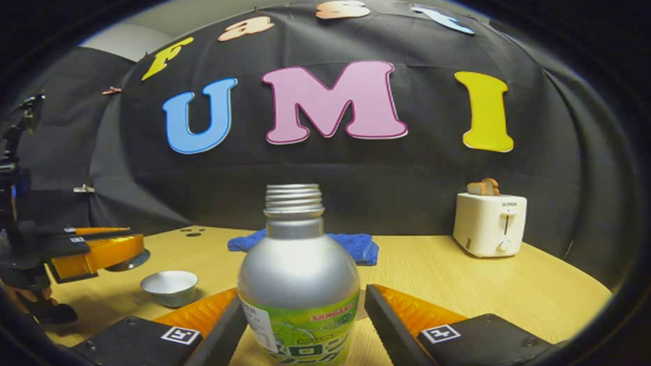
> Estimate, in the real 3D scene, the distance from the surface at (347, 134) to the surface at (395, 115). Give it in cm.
~14.2 centimeters
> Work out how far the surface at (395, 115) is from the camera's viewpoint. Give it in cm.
~54.3 centimeters
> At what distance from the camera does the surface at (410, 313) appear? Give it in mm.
~92 millimeters
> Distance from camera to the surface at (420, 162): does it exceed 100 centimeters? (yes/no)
No
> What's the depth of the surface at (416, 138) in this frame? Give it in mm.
~551 millimeters
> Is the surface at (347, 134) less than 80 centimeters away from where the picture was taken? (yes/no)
Yes
